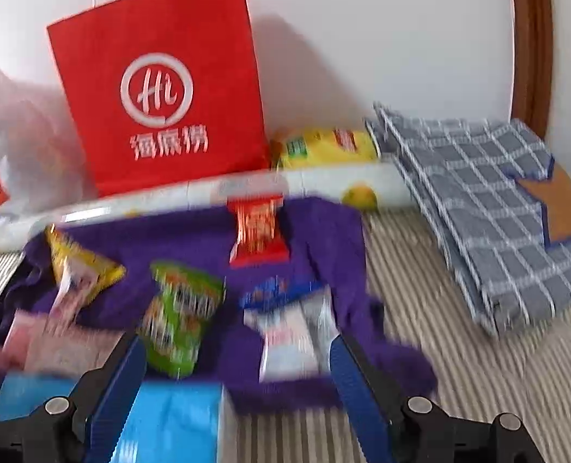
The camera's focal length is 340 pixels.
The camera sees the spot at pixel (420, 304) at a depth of 26.6 cm.
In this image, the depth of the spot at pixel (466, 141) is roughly 39.4 cm.
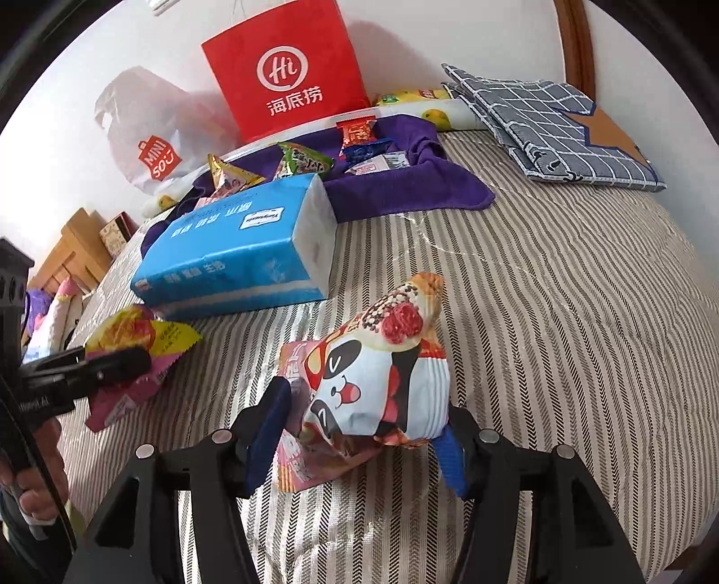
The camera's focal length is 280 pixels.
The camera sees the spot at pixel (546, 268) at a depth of 15.0 cm.
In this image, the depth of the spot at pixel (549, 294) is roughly 13.9 cm.
